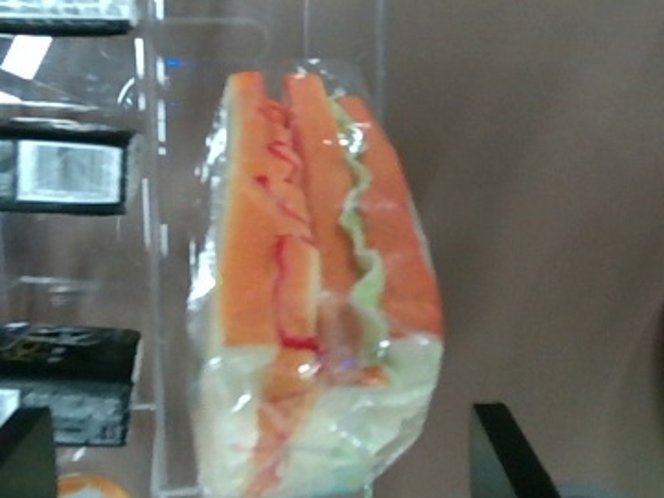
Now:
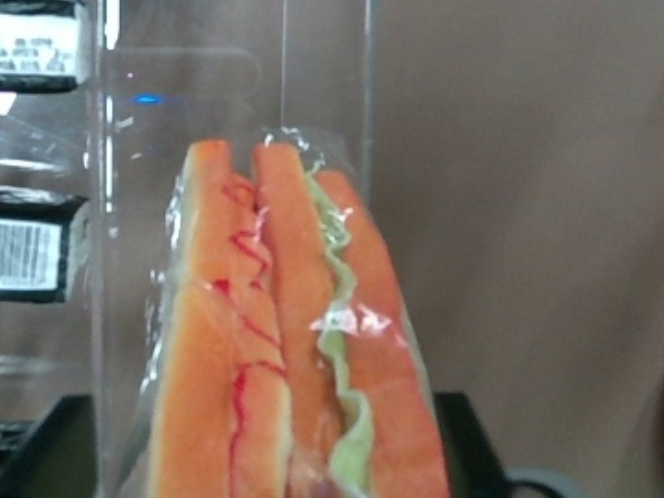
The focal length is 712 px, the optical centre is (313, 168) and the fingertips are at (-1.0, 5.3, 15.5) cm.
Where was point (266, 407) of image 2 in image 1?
[300, 263]
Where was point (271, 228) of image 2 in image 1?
[300, 139]
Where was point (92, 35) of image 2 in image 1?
out of view
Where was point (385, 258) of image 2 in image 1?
[396, 163]
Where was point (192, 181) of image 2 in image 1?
[233, 103]
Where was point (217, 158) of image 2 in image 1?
[253, 86]
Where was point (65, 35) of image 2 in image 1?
out of view
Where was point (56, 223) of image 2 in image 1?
[116, 146]
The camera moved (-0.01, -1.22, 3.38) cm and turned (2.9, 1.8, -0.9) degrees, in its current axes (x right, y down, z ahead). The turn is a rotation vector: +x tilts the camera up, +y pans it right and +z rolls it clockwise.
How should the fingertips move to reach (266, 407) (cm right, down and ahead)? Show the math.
Same point in image 1: (300, 263)
Lens distortion: small
Corrected for the turn = (300, 263) rotated by (-2.9, -1.8, 0.9) degrees = (276, 300)
Shift in y = 300 − 407 = -107 px
Pixels from centre = 300 − 168 = 132 px
Depth = (focal length × move down − pixels from centre × move ahead) / shift = (712 × (-1.22) − 132 × 3.38) / (-107) = (-868.64 − 446.16) / (-107) = -1314.8 / (-107) = 12.3 cm
Right of the camera = (x − centre x) × depth / focal length = (266 − 313) × 12.3 / 712 = -0.8 cm
Down from the camera = (y − centre y) × depth / focal length = (407 − 168) × 12.3 / 712 = 4.1 cm
From the fingertips = (right, down, depth) − fingertips = (-0.8, 4.1, 12.3) − (-1.0, 5.3, 15.5) = (0.2, -1.2, -3.2) cm
Between the fingers? maybe
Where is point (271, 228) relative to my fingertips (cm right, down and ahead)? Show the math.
Same point in image 1: (300, 139)
Lens distortion: small
Corrected for the turn = (300, 139) rotated by (-2.9, -1.8, 0.9) degrees = (278, 175)
Shift in y = 175 − 228 = -53 px
Pixels from centre = 175 − 168 = 7 px
Depth = (focal length × move down − pixels from centre × move ahead) / shift = (712 × (-1.22) − 7 × 3.38) / (-53) = (-868.64 − 23.66) / (-53) = -892.3 / (-53) = 16.8 cm
Right of the camera = (x − centre x) × depth / focal length = (271 − 313) × 16.8 / 712 = -1.0 cm
Down from the camera = (y − centre y) × depth / focal length = (228 − 168) × 16.8 / 712 = 1.4 cm
From the fingertips = (right, down, depth) − fingertips = (-1.0, 1.4, 16.8) − (-1.0, 5.3, 15.5) = (0.0, -3.9, 1.3) cm
Between the fingers? no
